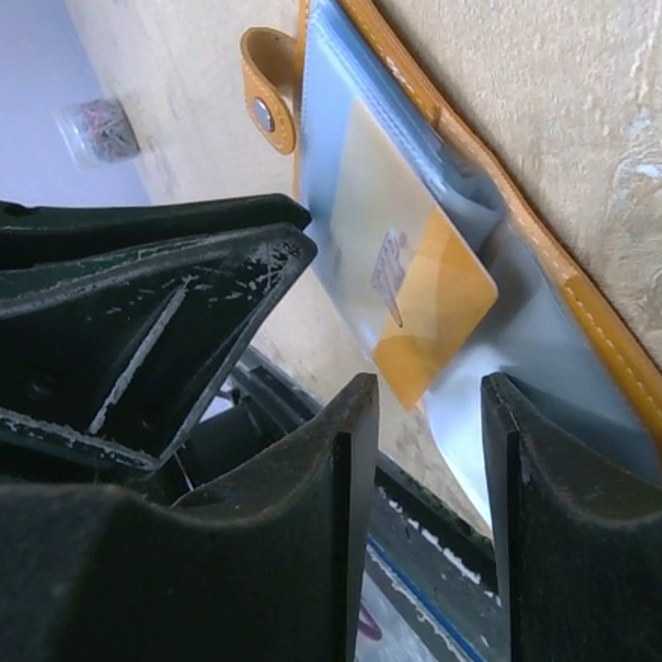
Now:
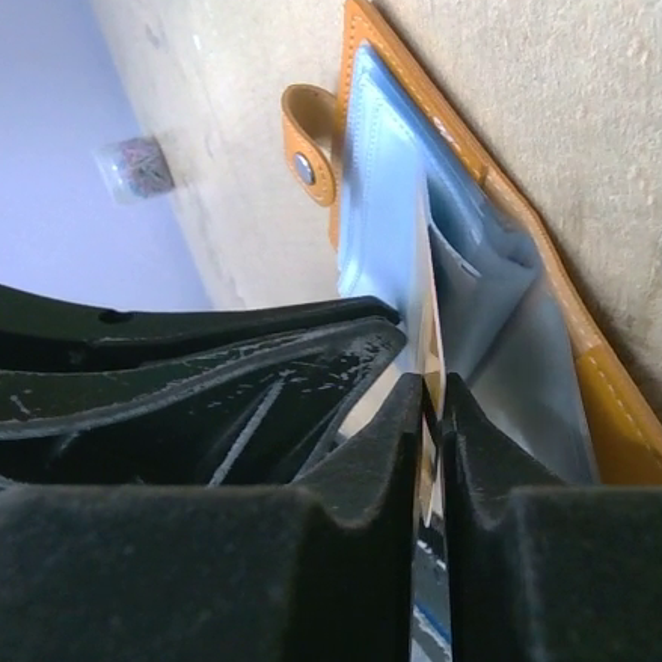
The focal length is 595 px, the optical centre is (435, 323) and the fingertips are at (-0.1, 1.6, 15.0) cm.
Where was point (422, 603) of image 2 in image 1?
[393, 564]
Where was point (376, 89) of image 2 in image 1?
[330, 29]
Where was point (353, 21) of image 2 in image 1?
out of view
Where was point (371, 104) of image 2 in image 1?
[325, 45]
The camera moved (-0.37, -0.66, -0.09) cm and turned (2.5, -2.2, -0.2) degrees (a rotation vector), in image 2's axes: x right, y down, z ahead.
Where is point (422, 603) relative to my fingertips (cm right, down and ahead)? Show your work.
Match in image 1: (393, 564)
Lens distortion: small, but there's too little parallax to triangulate reliably
Estimated depth: about 31.4 cm
Right of the camera: about -0.7 cm
Down from the camera: about 15.0 cm
Offset = (right, down, depth) - fingertips = (-0.7, 15.0, 31.4) - (-0.1, 1.6, 15.0) = (-0.6, 13.4, 16.4) cm
Would the fingertips close on that exact spot? no
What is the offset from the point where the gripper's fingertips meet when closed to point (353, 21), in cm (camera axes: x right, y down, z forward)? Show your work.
Match in image 1: out of view, so can't triangulate
Estimated depth: about 14.1 cm
Right of the camera = (x - centre x) * depth / focal length = (353 - 435) * 14.1 / 595 = -1.9 cm
Down from the camera = (y - centre y) * depth / focal length = (21 - 323) * 14.1 / 595 = -7.2 cm
Offset = (right, down, depth) - fingertips = (-1.9, -7.2, 14.1) - (-0.1, 1.6, 15.0) = (-1.8, -8.8, -0.9) cm
Would the fingertips close on that exact spot? no
